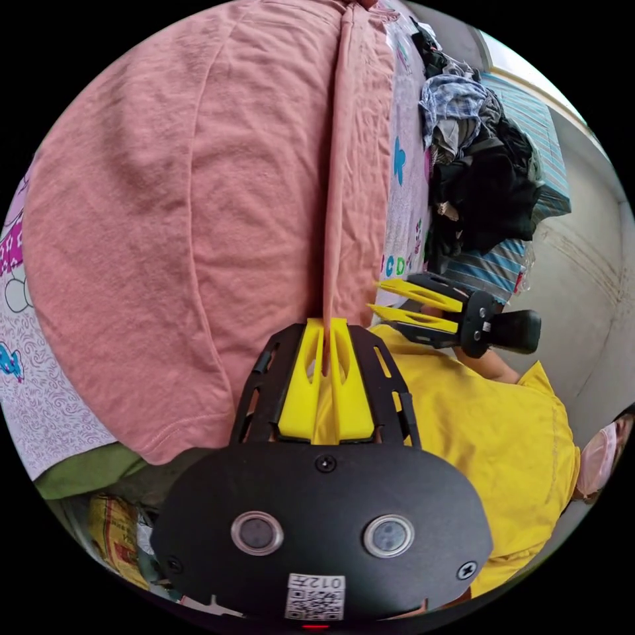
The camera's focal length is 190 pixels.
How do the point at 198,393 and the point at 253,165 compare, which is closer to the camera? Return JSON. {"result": "point at 253,165"}
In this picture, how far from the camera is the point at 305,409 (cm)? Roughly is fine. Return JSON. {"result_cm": 7}
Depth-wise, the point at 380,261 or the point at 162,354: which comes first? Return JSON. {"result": "point at 162,354"}
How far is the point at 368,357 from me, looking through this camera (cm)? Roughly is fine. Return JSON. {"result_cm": 9}
